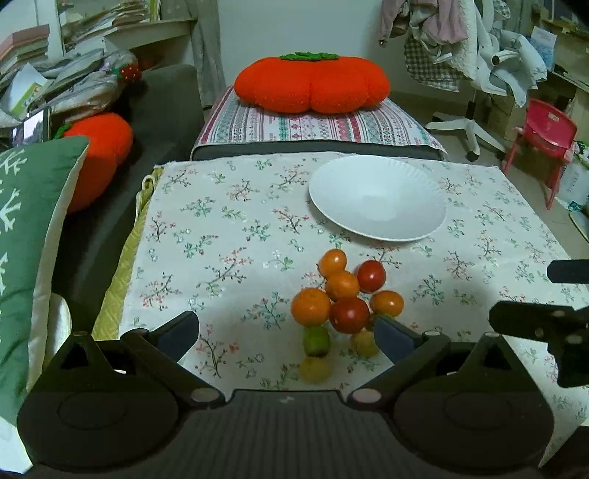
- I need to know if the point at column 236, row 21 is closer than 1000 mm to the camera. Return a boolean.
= false
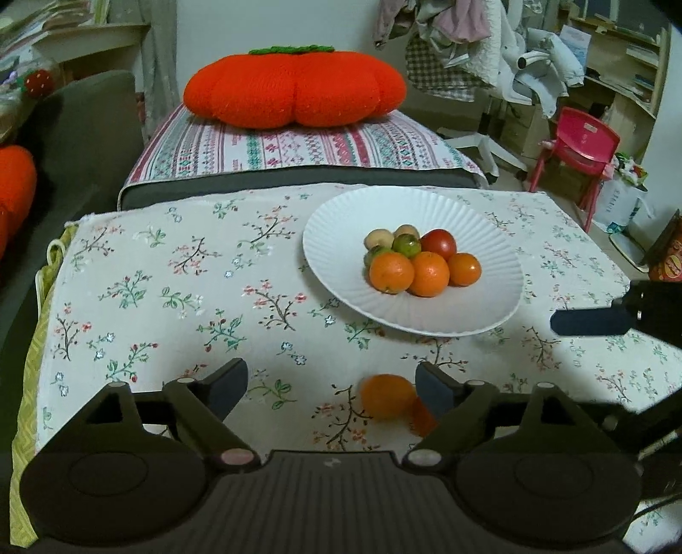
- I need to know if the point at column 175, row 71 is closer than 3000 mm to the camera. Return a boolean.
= true
